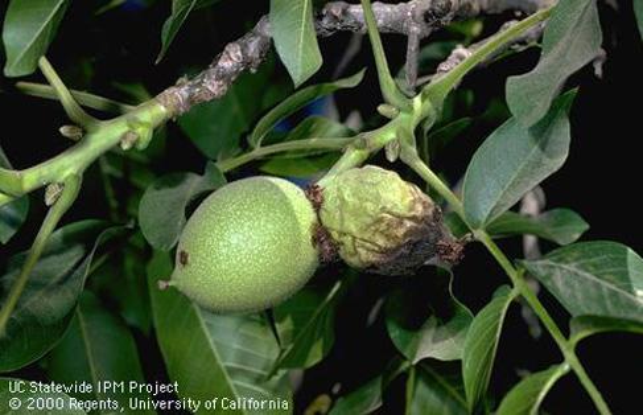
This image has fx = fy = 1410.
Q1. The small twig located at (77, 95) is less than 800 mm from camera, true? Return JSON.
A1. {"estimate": true}

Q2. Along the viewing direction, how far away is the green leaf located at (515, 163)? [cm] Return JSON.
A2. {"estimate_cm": 43}

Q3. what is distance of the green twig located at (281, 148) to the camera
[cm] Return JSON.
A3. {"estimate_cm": 47}

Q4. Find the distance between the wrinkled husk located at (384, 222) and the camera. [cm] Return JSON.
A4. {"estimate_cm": 42}

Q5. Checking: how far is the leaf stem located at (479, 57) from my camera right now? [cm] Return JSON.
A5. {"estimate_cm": 45}

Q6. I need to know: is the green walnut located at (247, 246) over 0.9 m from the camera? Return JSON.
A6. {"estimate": false}

